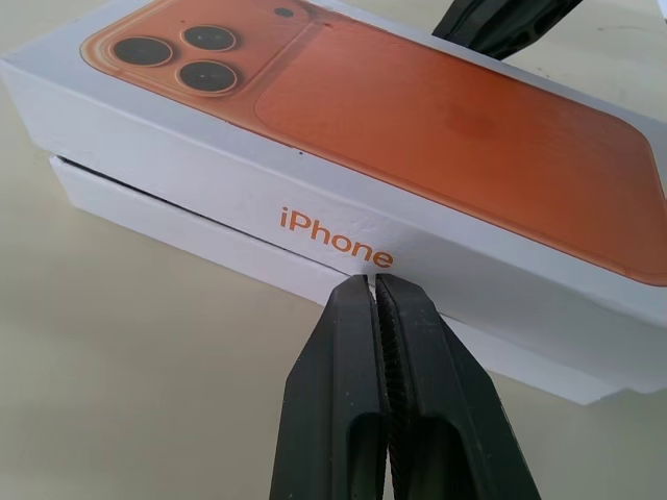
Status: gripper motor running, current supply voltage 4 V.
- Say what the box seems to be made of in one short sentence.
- The box seems to be made of cardboard.
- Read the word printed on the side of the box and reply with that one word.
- iPhone
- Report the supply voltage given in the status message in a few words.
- It is 4 V.
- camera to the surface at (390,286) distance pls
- The distance from the camera to the surface at (390,286) is 89 mm.
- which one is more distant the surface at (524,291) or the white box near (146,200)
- Ranking the surface at (524,291) and the white box near (146,200) by depth, the farther comes out as the white box near (146,200).
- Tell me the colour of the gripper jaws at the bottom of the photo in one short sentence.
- The gripper jaws are black.
